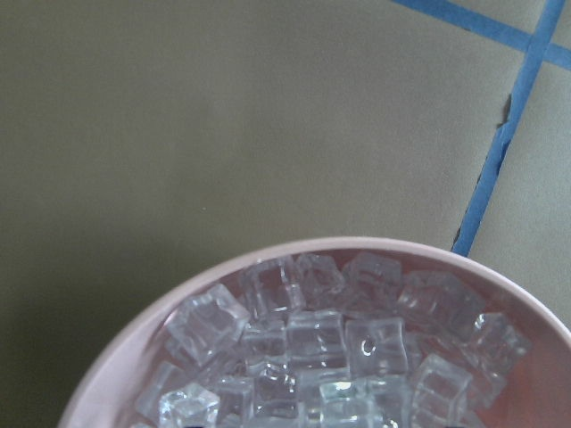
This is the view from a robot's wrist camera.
**Compute the depth of pixel [208, 192] in camera coordinates. No need to be exact. Reply in plain English.**
It's about 224 millimeters away.

**Tell me how far into the scene pixel [451, 84] sits, measured from the camera. No need to be exact. Reply in plain English.**
It's 224 millimeters away.

**Find out if pixel [550, 390] is farther than 400 millimeters from the camera**
nope

**Distance, pixel [23, 358] to pixel [244, 18]? No need to be exact. Reply in plain English.**
That's roughly 222 millimeters.

